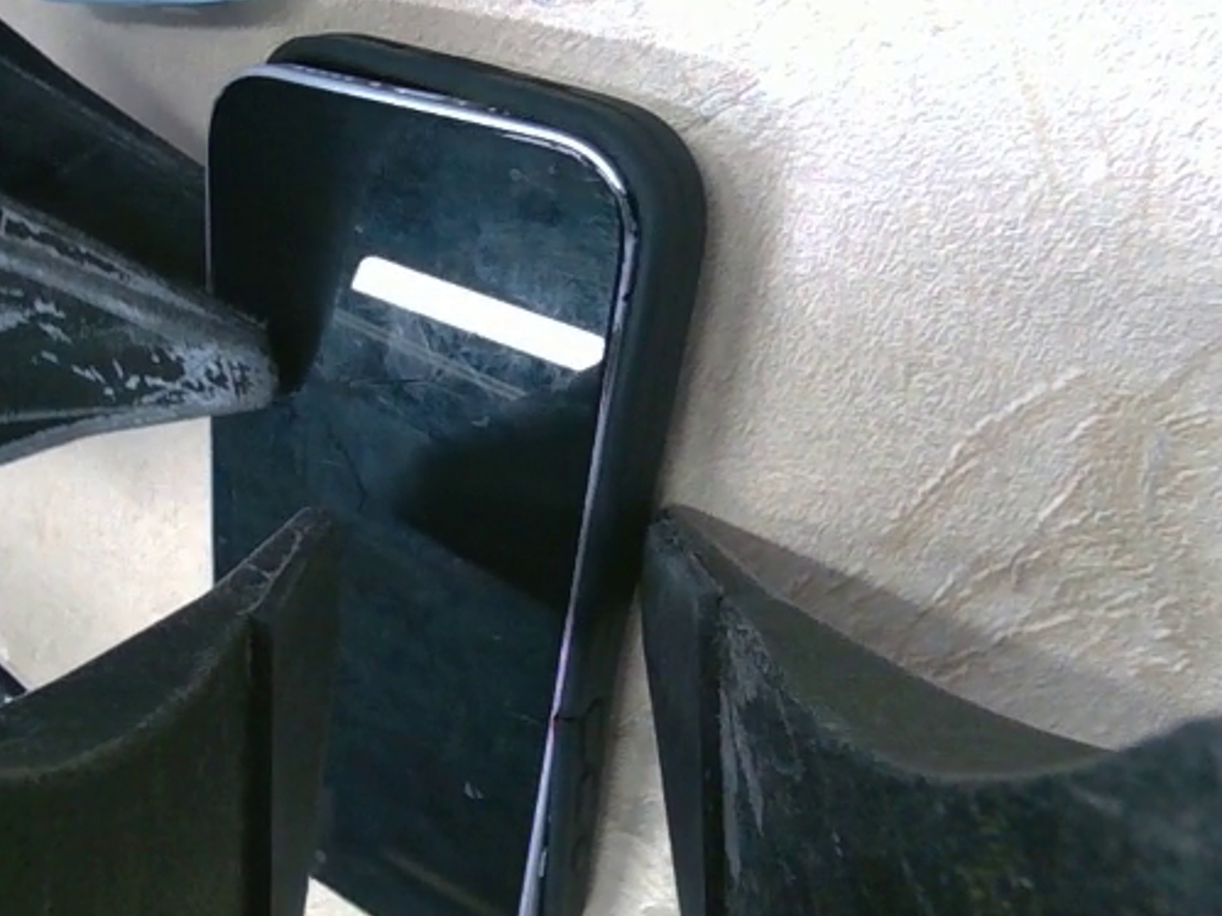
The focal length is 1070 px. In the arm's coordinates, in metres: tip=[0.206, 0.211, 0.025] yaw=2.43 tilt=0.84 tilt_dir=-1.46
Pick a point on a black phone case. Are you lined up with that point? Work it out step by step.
Black phone case: at (615, 126)
Spot straight below the gripper: (490, 527)
Offset right in the picture ~ 0.015 m
Offset up in the picture ~ 0.056 m
Picture right, in the arm's axes = (cos(yaw), sin(yaw)) = (cos(2.43), sin(2.43)) = (-0.757, 0.653)
Picture up, in the arm's axes = (-sin(yaw), cos(yaw)) = (-0.653, -0.757)
Move = offset right * picture right + offset up * picture up = 0.015 * (-0.757, 0.653) + 0.056 * (-0.653, -0.757) = (-0.048, -0.033) m
Goal = tip + move = (0.206, 0.211) + (-0.048, -0.033) = (0.158, 0.178) m
Distance to move = sqrt((-0.048)**2 + (-0.033)**2) = 0.058 m
Lined up (within 0.02 m)? 0.058 >= 0.02, so no
